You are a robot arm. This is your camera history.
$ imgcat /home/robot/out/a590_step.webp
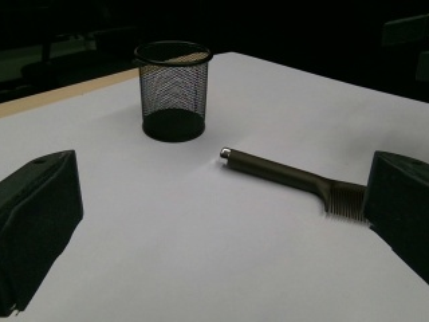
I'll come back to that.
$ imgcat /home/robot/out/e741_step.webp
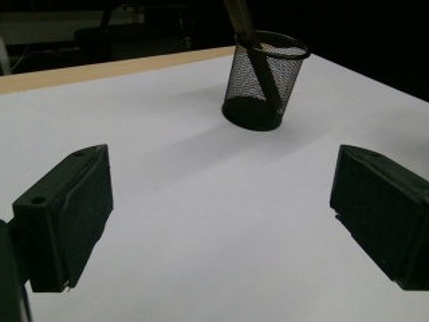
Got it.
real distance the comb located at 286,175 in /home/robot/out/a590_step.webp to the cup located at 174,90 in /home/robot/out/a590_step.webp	0.149 m.
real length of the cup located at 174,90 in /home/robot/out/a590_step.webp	0.127 m.
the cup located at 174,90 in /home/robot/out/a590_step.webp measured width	0.076 m.
